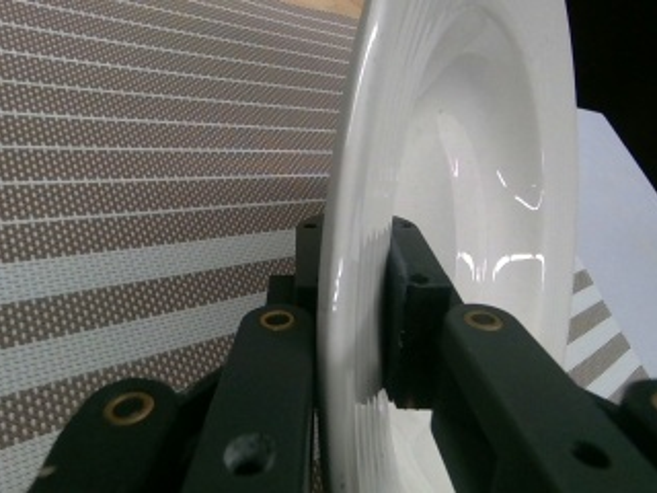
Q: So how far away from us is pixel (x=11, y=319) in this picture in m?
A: 0.11 m
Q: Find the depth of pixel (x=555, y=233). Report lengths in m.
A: 0.20 m
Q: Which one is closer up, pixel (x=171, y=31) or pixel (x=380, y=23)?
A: pixel (x=380, y=23)
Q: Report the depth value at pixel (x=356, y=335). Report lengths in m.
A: 0.08 m
